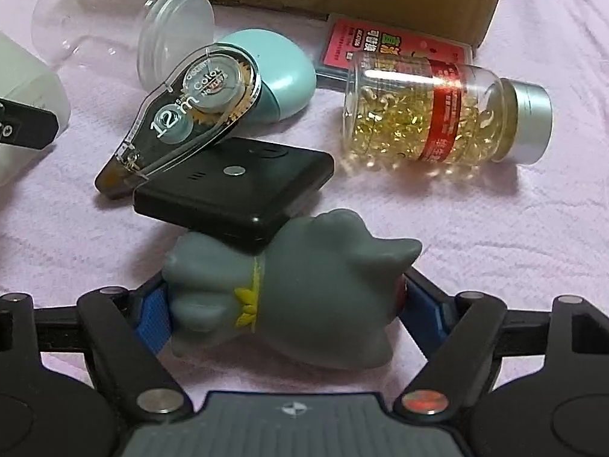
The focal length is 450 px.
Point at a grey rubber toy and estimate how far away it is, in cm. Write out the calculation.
Position in the image: (290, 302)
Edge pixels: (165, 261), (399, 299)
Size in the image = √((399 - 165)² + (299 - 261)²) = 237 px
Real size ≈ 6.3 cm
Depth = focal length · real size / size in the image = 450 · 6.3 / 237 = 12.0 cm
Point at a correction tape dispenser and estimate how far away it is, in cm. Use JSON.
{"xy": [182, 121], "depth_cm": 18.2}
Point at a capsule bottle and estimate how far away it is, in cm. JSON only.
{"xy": [442, 121], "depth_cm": 17.2}
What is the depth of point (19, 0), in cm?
27.3
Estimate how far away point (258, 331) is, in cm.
11.8
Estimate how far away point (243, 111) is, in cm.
18.3
